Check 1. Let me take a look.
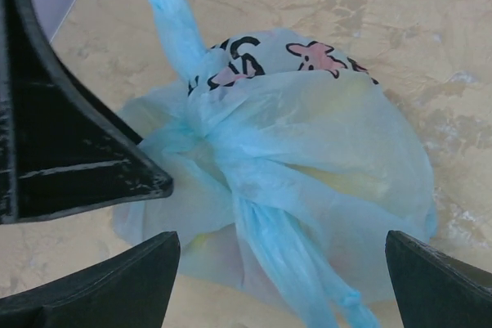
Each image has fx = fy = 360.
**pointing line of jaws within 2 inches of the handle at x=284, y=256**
Yes

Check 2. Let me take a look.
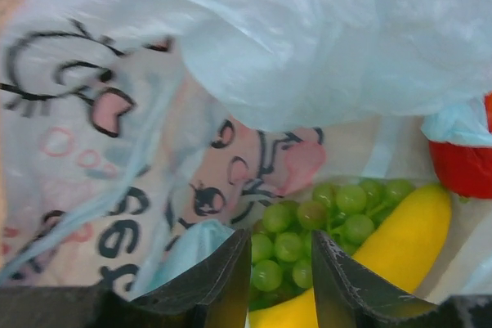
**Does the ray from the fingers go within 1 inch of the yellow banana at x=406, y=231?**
No

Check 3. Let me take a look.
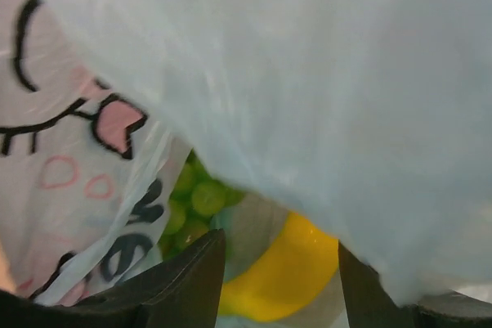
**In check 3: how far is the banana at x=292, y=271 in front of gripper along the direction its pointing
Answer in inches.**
0.2

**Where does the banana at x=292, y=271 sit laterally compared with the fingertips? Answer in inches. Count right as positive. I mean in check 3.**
0.2

